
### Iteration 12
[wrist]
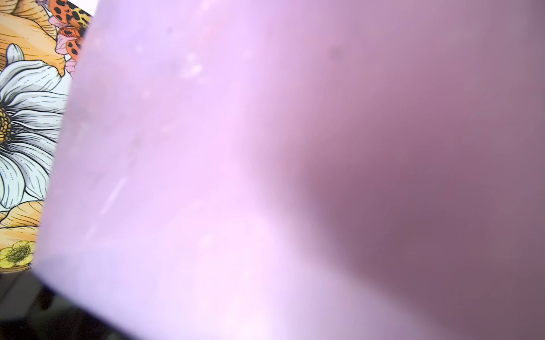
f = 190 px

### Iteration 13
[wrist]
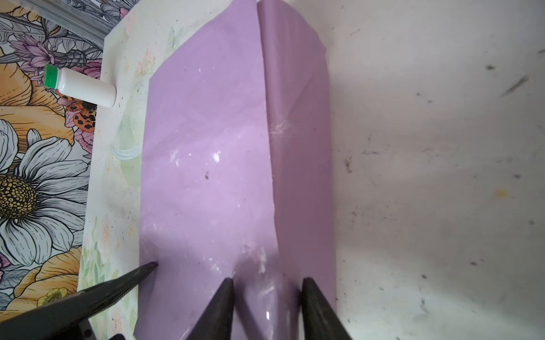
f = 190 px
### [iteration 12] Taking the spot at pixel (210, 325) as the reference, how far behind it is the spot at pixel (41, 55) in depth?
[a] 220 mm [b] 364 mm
[b]

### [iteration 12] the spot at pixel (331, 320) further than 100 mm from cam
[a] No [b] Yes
[a]

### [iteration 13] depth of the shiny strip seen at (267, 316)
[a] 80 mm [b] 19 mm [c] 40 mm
[a]

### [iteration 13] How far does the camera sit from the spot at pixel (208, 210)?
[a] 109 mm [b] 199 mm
[a]

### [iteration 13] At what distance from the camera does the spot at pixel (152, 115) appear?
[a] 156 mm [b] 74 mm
[a]

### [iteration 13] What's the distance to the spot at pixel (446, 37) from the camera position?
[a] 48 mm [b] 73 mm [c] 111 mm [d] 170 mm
[c]

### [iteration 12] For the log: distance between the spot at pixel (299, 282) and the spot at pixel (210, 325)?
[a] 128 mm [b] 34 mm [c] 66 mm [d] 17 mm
[b]

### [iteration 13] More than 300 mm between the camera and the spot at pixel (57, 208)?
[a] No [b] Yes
[b]

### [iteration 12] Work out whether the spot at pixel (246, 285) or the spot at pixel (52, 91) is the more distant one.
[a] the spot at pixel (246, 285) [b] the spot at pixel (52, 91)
[b]

